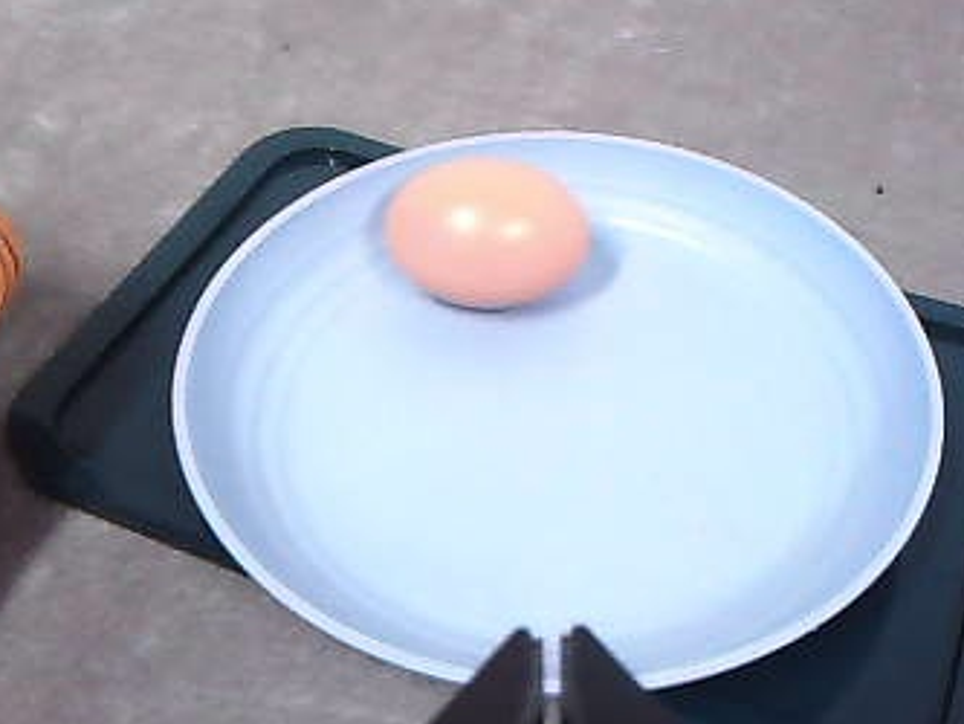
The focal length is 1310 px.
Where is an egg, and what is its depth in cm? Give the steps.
Pixel: (484, 233)
Edges: (386, 233), (589, 233)
Span in the image = 589 - 386 = 203 px
True span ≈ 5.8 cm
Distance from the camera = focal length * true span / span in the image = 1310 * 5.8 / 203 = 37.4 cm
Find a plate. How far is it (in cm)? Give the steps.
Pixel: (678, 456)
Edges: (172, 396), (941, 419)
Span in the image = sqrt((941 - 172)^2 + (419 - 396)^2) = 769 px
True span ≈ 19.5 cm
Distance from the camera = focal length * true span / span in the image = 1310 * 19.5 / 769 = 33.2 cm
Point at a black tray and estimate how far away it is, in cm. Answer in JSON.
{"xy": [878, 710], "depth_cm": 30.6}
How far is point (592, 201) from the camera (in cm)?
40.9
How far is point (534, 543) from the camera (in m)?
0.332
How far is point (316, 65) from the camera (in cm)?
48.7
